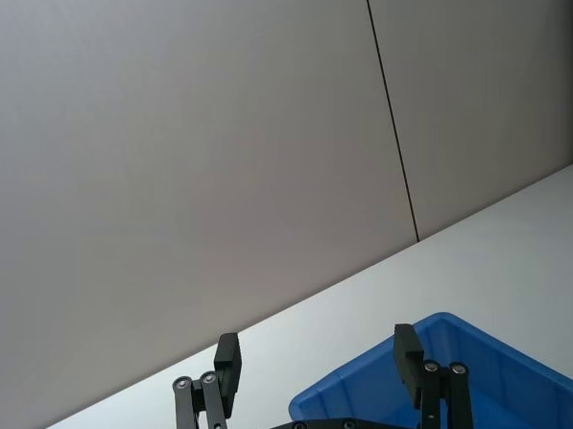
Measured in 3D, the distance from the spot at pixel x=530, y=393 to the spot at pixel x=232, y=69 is 47.8 centimeters.
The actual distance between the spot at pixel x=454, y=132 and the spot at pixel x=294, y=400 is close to 53.7 centimeters.
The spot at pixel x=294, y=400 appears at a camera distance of 31.6 centimeters.
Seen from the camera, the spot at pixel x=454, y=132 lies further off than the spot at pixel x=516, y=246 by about 9.8 centimeters.
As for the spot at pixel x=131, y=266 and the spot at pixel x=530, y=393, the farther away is the spot at pixel x=131, y=266.
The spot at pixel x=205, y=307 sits 54.8 centimeters from the camera.
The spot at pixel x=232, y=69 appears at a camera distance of 50.8 centimeters.
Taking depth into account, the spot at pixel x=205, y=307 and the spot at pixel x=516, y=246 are 47.1 centimeters apart.
